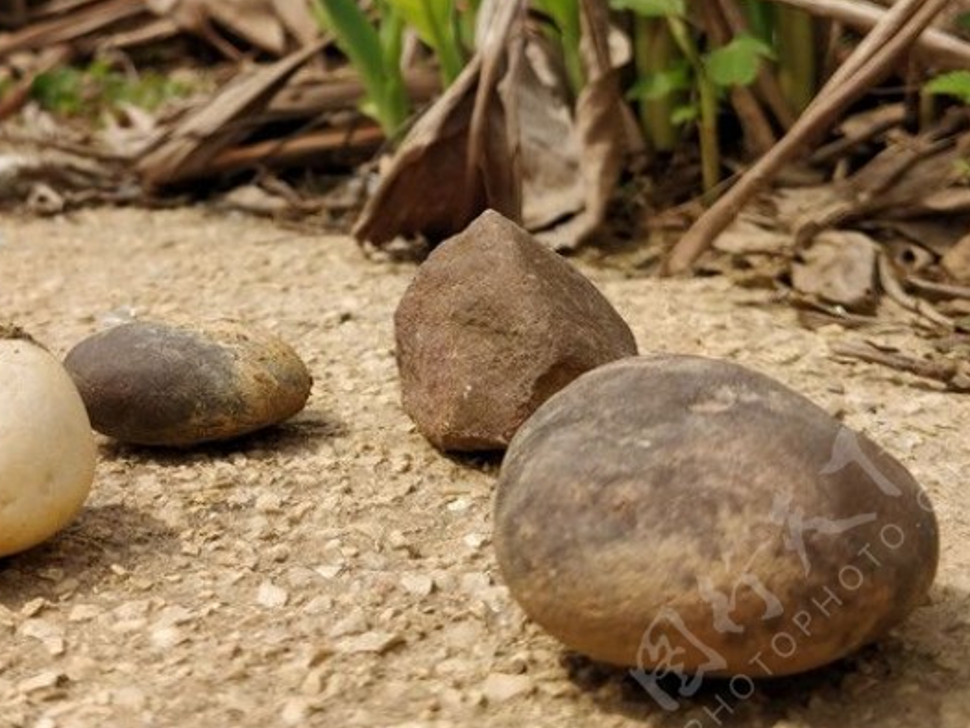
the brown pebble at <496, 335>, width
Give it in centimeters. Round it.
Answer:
4 cm
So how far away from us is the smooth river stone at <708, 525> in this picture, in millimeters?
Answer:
424 mm
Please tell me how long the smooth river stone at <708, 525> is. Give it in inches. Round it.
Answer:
3 in
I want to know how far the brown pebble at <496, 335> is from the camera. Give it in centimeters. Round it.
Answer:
50 cm
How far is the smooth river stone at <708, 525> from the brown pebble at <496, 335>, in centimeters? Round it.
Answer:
8 cm
